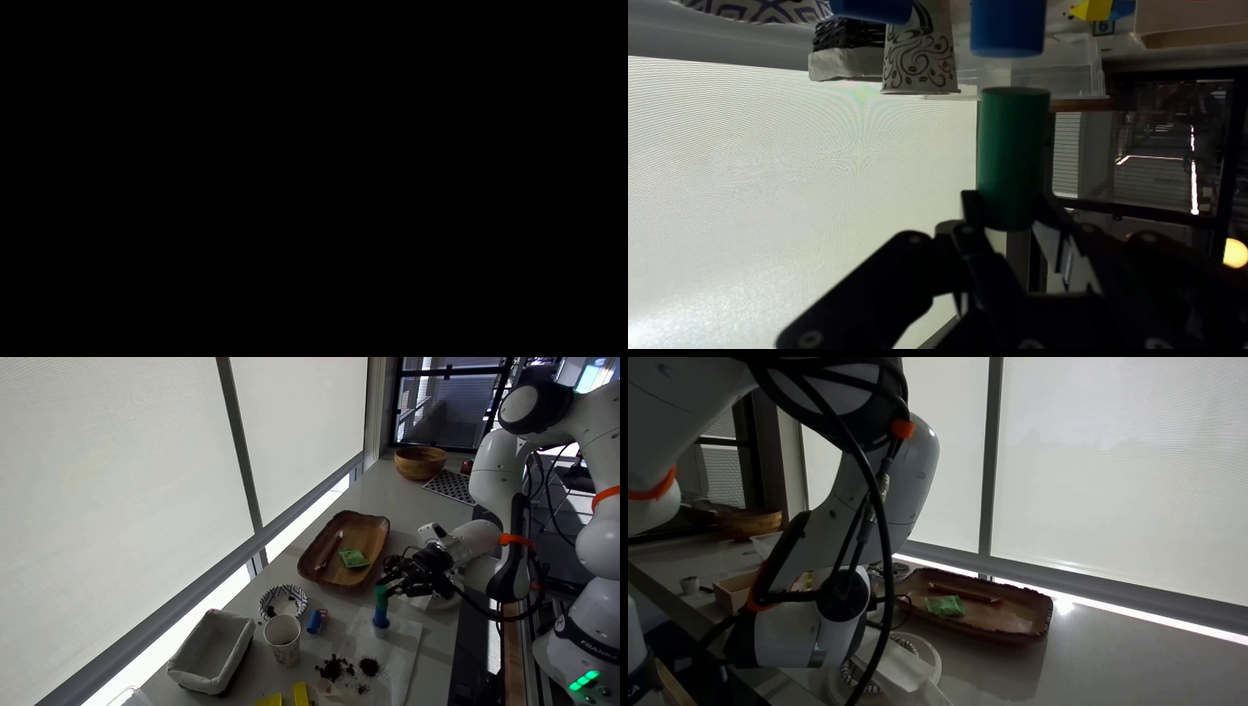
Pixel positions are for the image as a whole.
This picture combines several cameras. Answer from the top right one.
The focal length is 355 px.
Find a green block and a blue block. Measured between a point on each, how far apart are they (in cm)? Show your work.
Green block: pixel (1013, 150), depth ≈ 14.4 cm
Blue block: pixel (1008, 29), depth ≈ 13.2 cm
Offset across the image ≈ 4.4 cm
Depth offset = 14.4 - 13.2 = 1.2 cm
Straight-line distance = √(offset across the image² + depth offset²) = √(4.4² + 1.2²) = 4.6 cm
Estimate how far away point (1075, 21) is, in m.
0.53
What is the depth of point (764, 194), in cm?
65.9
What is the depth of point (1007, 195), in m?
0.15
